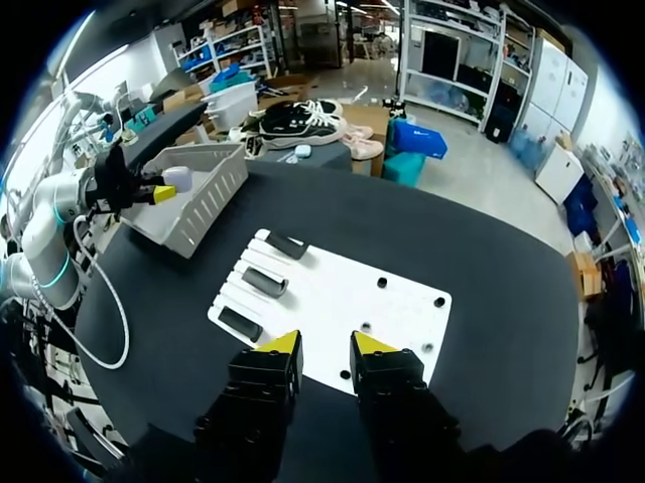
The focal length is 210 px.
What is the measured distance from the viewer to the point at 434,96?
1985mm

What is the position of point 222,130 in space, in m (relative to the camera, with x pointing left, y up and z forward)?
(0.845, 0.991, 1.360)

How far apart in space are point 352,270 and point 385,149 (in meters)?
1.142

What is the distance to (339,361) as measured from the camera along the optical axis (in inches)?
8.62

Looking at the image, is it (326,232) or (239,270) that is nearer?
(239,270)

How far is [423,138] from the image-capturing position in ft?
3.402

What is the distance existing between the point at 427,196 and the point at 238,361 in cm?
38.0

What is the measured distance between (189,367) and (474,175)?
7.020 feet

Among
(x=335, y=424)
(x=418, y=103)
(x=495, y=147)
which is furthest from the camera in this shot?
(x=418, y=103)

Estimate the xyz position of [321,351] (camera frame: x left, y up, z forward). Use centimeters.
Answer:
(0.6, -11.5, 22.7)

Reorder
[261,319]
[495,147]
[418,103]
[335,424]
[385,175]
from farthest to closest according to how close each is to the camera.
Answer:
1. [418,103]
2. [495,147]
3. [385,175]
4. [261,319]
5. [335,424]

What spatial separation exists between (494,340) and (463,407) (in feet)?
0.335

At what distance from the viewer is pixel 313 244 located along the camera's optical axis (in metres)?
0.311

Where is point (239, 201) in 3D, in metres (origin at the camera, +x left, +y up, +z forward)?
(0.167, 0.098, 0.375)

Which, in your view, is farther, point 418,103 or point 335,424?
point 418,103

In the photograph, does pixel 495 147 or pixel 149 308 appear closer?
pixel 149 308

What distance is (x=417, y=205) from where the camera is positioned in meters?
0.337

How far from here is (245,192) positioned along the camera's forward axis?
0.387 metres

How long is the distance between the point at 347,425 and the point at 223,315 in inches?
7.83

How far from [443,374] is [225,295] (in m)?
0.308

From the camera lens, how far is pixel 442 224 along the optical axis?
1.028ft

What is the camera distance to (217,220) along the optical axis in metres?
0.355

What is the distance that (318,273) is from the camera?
27.8 centimetres
